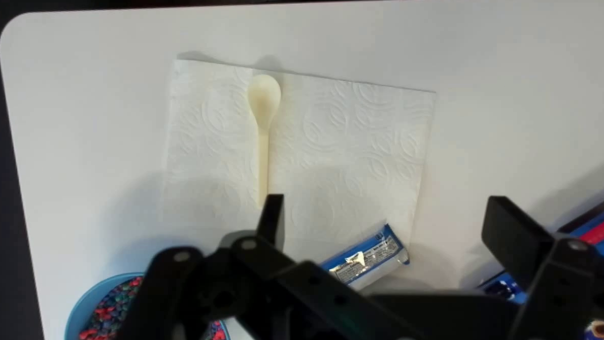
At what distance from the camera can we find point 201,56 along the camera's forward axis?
1.304 feet

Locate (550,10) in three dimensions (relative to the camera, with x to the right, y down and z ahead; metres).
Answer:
(0.247, -0.159, 0.364)

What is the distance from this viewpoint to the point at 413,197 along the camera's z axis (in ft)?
1.331

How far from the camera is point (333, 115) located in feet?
1.303

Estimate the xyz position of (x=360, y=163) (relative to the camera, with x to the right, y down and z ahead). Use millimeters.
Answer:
(64, -7, 404)

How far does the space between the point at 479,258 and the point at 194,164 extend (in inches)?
13.24

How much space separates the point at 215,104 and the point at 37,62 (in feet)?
0.654

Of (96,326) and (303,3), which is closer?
(303,3)

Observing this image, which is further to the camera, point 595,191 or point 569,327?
point 595,191

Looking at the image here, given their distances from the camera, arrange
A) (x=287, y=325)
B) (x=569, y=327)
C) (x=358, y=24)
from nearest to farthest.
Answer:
(x=569, y=327)
(x=287, y=325)
(x=358, y=24)

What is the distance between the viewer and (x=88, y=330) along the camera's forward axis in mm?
407

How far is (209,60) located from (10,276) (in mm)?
365

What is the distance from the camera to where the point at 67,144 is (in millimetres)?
426

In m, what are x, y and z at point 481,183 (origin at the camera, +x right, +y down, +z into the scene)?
(0.195, 0.015, 0.399)

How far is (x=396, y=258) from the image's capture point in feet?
1.340

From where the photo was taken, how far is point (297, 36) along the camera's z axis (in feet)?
1.268

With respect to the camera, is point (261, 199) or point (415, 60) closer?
point (415, 60)

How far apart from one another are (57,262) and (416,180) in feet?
1.415

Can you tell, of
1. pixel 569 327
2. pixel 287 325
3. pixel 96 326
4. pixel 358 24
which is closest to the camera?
pixel 569 327

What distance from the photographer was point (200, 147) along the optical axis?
414 mm

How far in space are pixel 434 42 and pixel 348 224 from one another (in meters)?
0.212

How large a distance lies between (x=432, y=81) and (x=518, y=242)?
0.934 ft

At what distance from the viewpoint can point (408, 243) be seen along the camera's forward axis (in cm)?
41.6
